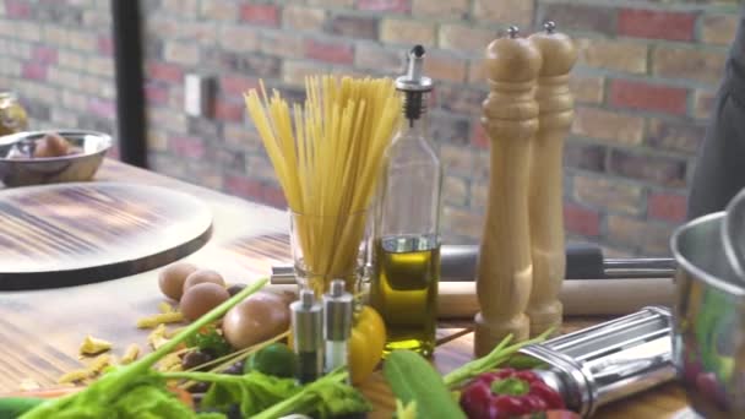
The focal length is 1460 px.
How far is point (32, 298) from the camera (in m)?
1.644
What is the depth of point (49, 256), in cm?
173.8
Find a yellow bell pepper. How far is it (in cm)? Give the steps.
Pixel: (363, 343)
Endpoints: (352, 382), (375, 311)
Span in pixels = sqrt((375 - 352)^2 + (382 - 311)^2) = 75 px
True span: about 7.2 cm
Distance from the camera = focal length * true span / span in pixels = 1460 * 7.2 / 75 = 140.2 cm
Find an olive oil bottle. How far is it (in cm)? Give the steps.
Pixel: (409, 224)
Endpoints: (404, 347), (417, 45)
Span in pixels = sqrt((417 - 404)^2 + (347 - 45)^2) = 302 px
True span: about 30.4 cm
Distance from the camera = focal length * true span / span in pixels = 1460 * 30.4 / 302 = 147.0 cm
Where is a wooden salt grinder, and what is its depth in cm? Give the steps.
Pixel: (506, 191)
Endpoints: (489, 351), (514, 27)
Span in pixels = sqrt((514 - 489)^2 + (351 - 27)^2) = 325 px
True span: about 32.1 cm
Distance from the camera = focal length * true span / span in pixels = 1460 * 32.1 / 325 = 144.2 cm
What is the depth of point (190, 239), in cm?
179.5
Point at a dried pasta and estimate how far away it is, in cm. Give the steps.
Pixel: (329, 162)
Endpoints: (316, 289), (331, 76)
Span in pixels = sqrt((331 - 316)^2 + (289 - 76)^2) = 214 px
True span: about 21.0 cm
Distance from the camera = focal length * true span / span in pixels = 1460 * 21.0 / 214 = 143.3 cm
